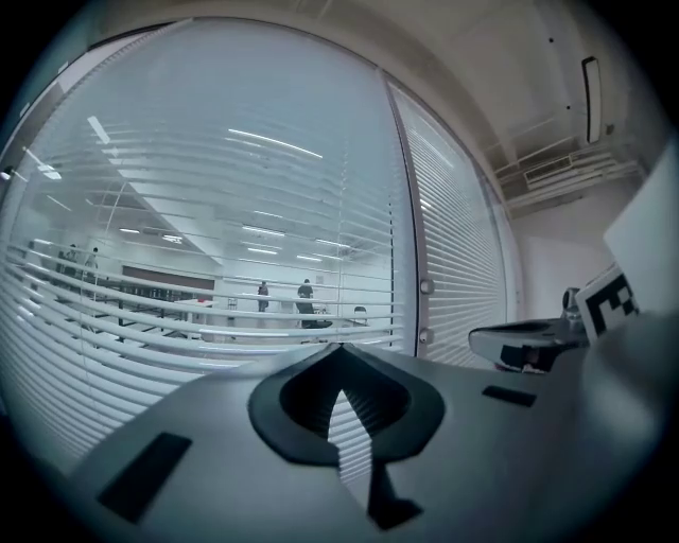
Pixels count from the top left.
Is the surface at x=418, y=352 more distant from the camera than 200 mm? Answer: Yes
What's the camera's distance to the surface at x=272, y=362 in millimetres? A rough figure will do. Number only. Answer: 76
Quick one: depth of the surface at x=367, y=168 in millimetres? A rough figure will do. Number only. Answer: 280
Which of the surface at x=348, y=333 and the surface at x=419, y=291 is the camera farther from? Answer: surface at x=419, y=291
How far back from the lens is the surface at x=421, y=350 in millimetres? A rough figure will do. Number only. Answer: 264
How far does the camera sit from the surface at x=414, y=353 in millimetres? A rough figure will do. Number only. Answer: 267
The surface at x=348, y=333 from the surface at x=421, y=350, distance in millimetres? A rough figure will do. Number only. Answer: 157
